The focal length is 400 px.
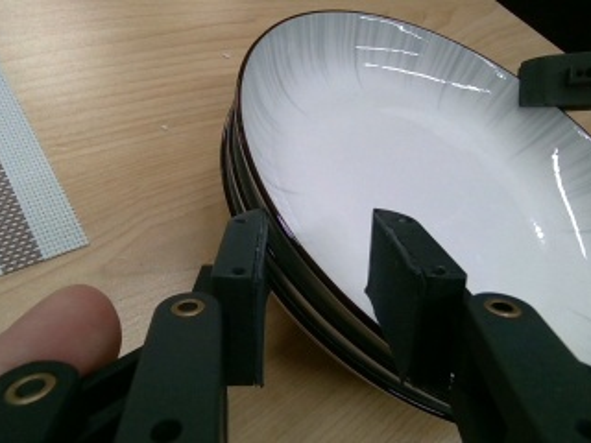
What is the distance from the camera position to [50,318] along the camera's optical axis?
0.068 metres

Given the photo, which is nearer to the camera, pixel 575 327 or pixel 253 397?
pixel 253 397

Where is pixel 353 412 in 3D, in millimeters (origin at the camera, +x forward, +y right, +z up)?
(133, 19, -63)

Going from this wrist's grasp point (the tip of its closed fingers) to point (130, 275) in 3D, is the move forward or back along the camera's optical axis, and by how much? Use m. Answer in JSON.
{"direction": "forward", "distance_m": 0.020}

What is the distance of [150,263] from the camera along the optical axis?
0.139 m

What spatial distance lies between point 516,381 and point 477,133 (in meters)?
0.183

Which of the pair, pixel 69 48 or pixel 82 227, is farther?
pixel 69 48

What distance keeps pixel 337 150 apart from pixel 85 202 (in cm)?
10.2

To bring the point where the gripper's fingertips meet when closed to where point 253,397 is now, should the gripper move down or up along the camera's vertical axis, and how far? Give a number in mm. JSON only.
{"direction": "down", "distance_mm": 48}

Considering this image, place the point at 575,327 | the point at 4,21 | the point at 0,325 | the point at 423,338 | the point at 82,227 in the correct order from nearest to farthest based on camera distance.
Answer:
the point at 423,338 → the point at 0,325 → the point at 82,227 → the point at 575,327 → the point at 4,21

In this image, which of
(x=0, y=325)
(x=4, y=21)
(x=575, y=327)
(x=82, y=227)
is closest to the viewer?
(x=0, y=325)

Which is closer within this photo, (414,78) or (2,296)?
(2,296)

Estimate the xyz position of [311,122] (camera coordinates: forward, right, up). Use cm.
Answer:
(17.4, 0.7, 4.3)

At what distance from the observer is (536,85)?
19.8 cm

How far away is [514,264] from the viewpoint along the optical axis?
0.585 feet

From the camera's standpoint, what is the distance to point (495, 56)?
356 mm

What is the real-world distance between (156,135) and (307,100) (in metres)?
0.068

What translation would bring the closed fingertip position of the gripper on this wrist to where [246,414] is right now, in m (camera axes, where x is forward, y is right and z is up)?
(0.008, -0.021, -0.051)

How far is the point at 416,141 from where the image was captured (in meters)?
0.199

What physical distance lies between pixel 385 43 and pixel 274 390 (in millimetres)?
167

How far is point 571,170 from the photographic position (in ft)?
0.653

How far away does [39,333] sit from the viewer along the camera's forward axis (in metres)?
0.065

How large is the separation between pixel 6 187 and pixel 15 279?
0.036 metres

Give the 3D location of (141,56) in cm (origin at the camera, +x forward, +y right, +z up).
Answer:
(20.0, -7.8, 8.4)

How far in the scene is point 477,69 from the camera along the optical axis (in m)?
0.210

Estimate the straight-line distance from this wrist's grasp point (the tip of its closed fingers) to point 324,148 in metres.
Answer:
0.070

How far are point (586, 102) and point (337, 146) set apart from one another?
0.123 m
